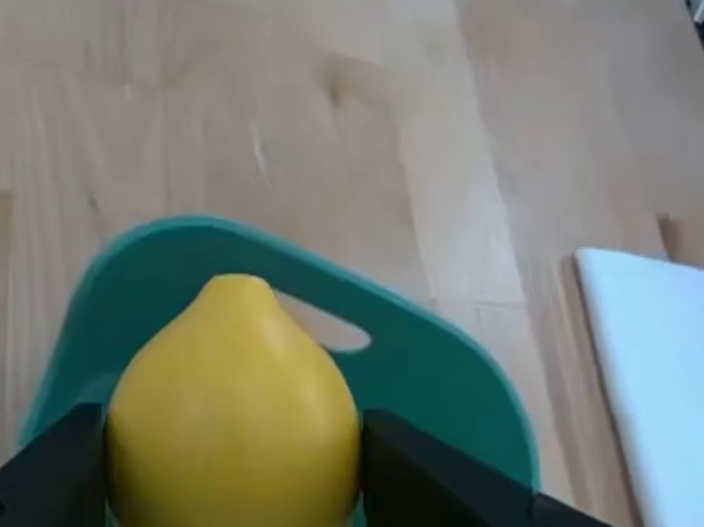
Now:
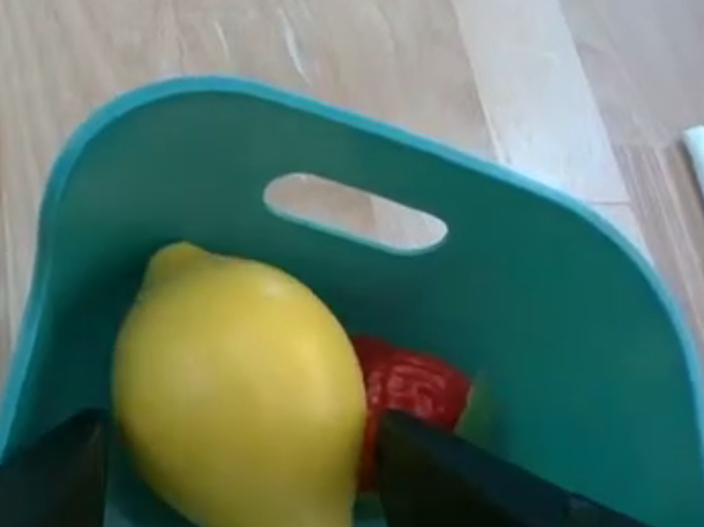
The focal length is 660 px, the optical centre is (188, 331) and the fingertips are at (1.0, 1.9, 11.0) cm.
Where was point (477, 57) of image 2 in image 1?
[412, 172]
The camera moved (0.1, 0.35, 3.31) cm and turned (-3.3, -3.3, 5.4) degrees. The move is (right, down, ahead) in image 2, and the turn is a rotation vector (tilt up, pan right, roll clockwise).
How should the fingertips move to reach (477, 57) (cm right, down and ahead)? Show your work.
Same point in image 1: (412, 172)
Lens distortion: small
With the camera's turn undone = (412, 172) rotated by (3.3, 3.3, -5.4) degrees = (441, 104)
Shift in y = 104 − 57 = 47 px
Pixels from centre = 104 − 331 = -227 px
Depth = (focal length × move down − pixels from centre × move ahead) ÷ shift = (660 × 0.35 − (-227) × 3.31) ÷ 47 = (231 − (-751.37)) ÷ 47 = 982.37 ÷ 47 = 20.9 cm
Right of the camera ≈ 9.3 cm
Down from the camera ≈ -8.8 cm
From the fingertips = (right, down, depth) − fingertips = (9.3, -8.8, 20.9) − (1.0, 1.9, 11.0) = (8.3, -10.7, 9.9) cm
Would the fingertips close on that exact spot? no
